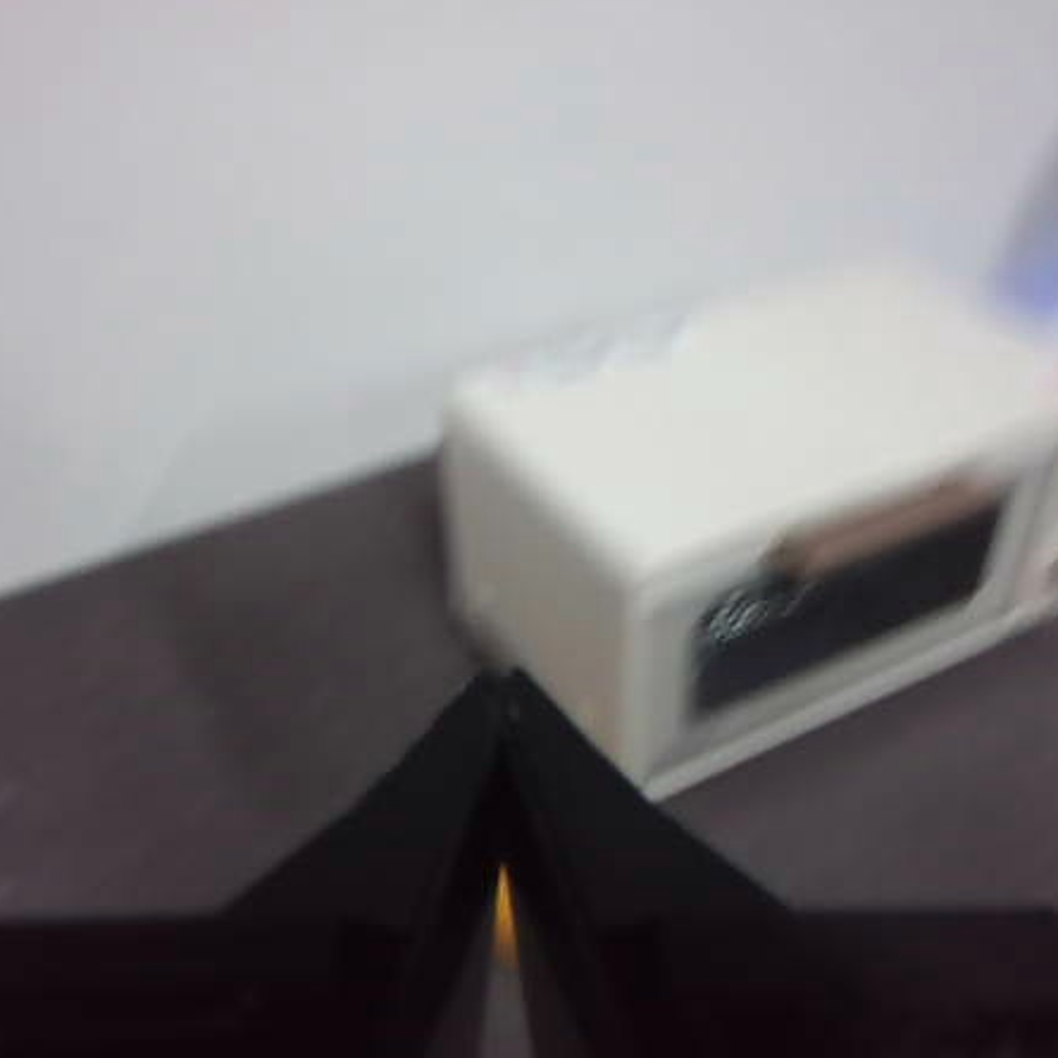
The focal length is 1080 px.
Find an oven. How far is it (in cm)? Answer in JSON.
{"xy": [766, 463], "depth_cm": 57.3}
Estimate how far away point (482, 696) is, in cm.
12.1
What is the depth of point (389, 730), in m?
0.691
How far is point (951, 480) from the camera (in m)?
0.582
